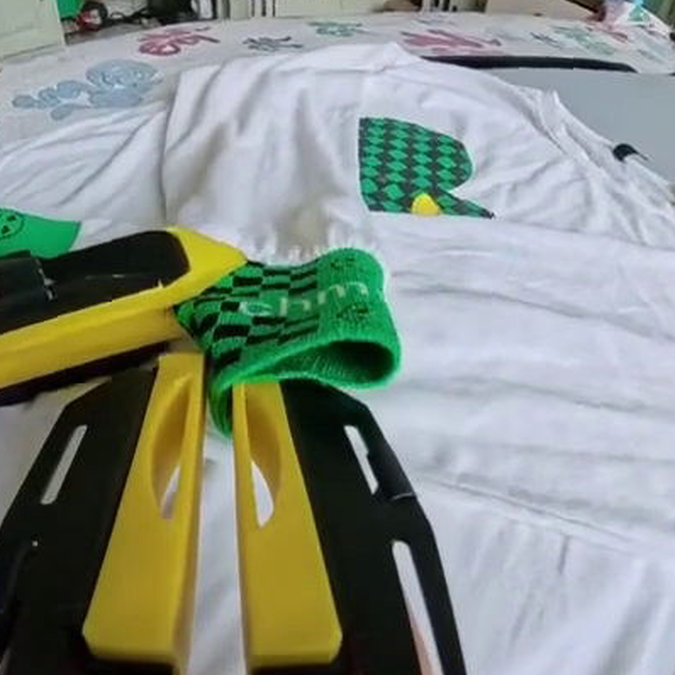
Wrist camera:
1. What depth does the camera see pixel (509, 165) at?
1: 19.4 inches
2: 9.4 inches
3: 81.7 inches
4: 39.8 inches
1
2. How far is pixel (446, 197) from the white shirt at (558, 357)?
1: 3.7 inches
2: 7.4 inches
2
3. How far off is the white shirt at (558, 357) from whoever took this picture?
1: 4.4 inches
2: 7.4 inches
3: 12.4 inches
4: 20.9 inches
3
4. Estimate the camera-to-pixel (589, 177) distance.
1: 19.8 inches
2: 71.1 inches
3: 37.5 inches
1
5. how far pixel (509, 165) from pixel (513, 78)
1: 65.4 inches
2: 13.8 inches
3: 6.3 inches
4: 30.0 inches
2
